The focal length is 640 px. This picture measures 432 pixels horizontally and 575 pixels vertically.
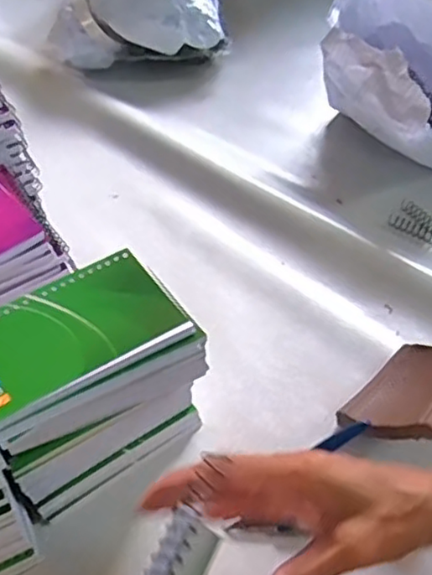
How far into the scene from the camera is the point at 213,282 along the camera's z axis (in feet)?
1.97

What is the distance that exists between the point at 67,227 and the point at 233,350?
23.6 centimetres

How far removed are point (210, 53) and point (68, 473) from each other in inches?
22.80

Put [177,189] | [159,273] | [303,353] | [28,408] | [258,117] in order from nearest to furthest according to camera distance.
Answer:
1. [28,408]
2. [303,353]
3. [159,273]
4. [177,189]
5. [258,117]

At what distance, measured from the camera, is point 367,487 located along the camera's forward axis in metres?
0.32

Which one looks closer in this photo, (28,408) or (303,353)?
(28,408)

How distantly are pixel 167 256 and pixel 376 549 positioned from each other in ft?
1.24

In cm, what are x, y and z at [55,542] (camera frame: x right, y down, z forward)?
(-11.2, 17.9, 44.7)

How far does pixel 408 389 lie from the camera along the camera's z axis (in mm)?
461

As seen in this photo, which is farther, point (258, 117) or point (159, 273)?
point (258, 117)

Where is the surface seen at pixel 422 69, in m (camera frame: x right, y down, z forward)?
(0.239, -0.252, 0.740)

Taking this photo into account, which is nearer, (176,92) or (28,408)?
(28,408)

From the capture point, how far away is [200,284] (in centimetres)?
59.9

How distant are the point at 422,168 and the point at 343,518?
453 millimetres

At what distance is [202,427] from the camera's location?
1.620ft

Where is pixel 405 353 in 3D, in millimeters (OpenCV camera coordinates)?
(150, 52, 498)

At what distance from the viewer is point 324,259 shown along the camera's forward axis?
1.976 feet

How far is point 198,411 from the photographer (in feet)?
1.64

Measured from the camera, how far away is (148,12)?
0.80 m

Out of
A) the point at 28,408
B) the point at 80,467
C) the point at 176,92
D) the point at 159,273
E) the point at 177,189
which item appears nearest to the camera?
the point at 28,408

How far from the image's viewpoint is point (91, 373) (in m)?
0.37

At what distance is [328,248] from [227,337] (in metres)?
0.14

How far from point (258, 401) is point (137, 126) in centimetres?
39.2
